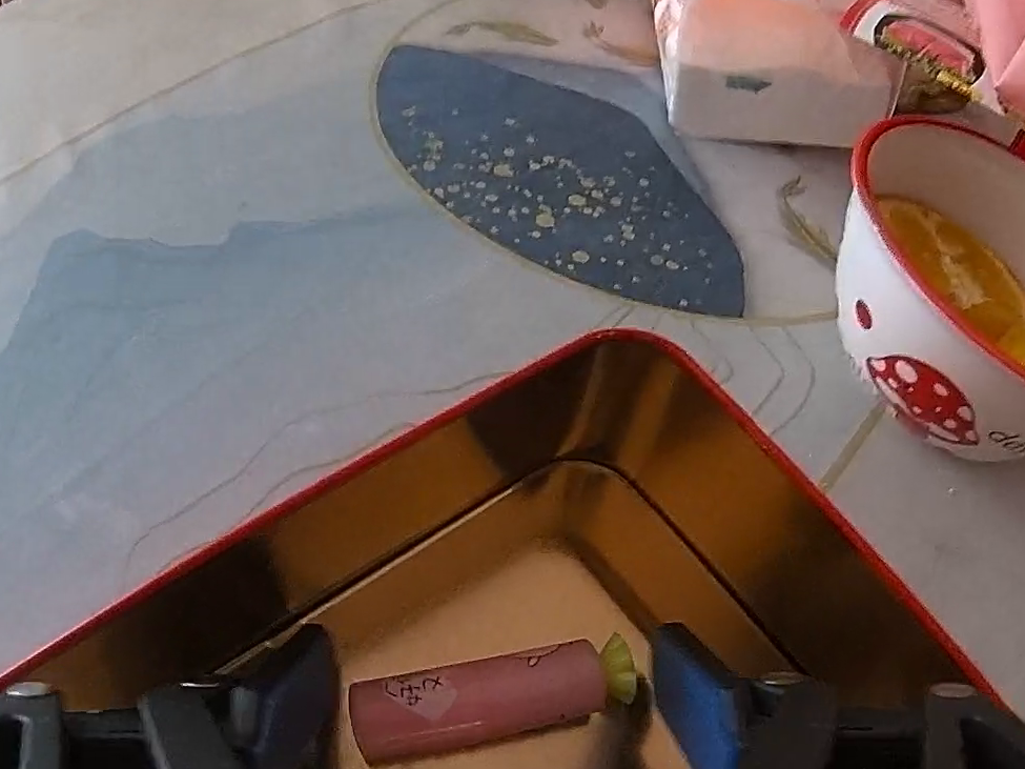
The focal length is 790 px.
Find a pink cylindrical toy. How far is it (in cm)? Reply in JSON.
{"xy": [452, 707], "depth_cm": 14.8}
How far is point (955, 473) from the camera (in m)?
0.22
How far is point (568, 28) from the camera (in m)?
0.33
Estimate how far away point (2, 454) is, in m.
0.19
